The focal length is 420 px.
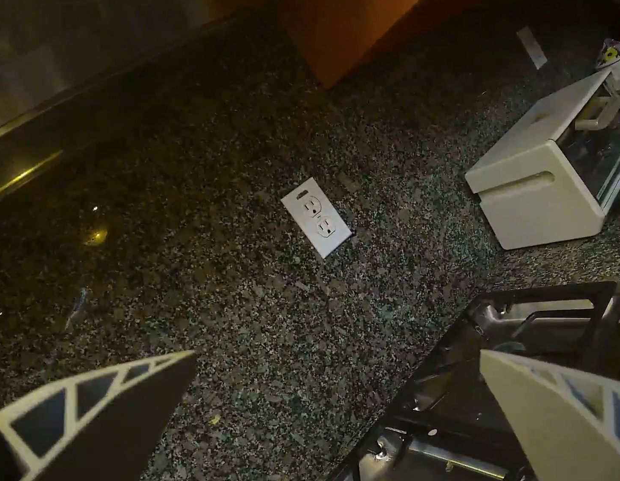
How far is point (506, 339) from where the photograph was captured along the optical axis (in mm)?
565

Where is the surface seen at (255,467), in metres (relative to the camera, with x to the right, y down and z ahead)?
(-0.078, 0.312, 0.552)

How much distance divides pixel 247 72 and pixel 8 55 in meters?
0.329

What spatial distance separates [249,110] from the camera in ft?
2.060

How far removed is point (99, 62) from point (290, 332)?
433mm

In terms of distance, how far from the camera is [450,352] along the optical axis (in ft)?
2.003

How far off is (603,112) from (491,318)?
16.06 inches

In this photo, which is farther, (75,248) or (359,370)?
(359,370)

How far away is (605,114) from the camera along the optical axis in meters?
0.639

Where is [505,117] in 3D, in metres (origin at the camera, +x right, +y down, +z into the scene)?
(0.439, -0.281, 0.893)

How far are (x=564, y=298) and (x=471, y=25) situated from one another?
2.228 feet

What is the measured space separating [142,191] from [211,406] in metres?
0.296

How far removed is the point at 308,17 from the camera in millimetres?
621

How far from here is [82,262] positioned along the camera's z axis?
50.4 cm

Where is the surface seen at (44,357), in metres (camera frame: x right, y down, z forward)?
(-0.316, 0.138, 0.471)

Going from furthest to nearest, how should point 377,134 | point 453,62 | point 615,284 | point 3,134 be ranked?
point 453,62, point 377,134, point 615,284, point 3,134

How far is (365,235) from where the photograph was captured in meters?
0.687

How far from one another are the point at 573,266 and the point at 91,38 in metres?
0.754

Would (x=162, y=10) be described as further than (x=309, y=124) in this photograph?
No

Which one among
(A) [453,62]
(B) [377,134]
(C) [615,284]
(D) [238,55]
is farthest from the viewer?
(A) [453,62]

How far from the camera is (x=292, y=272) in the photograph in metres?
0.621

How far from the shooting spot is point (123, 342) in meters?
0.511

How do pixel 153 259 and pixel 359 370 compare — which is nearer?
pixel 153 259
